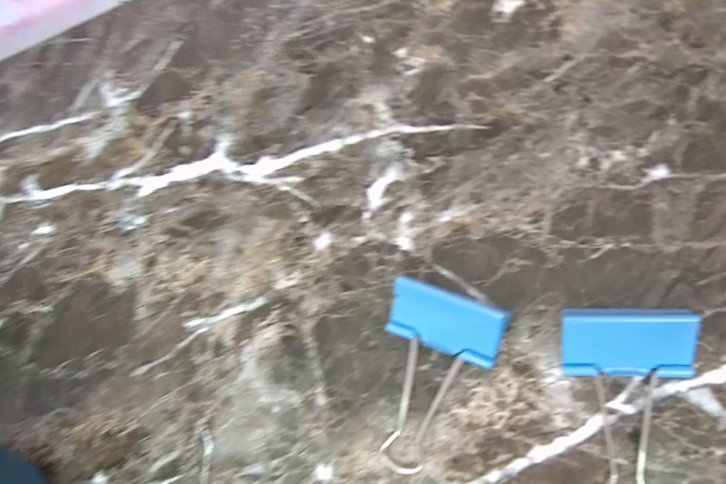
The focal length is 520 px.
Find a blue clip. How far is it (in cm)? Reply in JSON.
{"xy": [438, 318], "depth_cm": 23.4}
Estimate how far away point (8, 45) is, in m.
0.348
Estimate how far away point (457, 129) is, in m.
0.260
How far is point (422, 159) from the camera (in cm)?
26.2
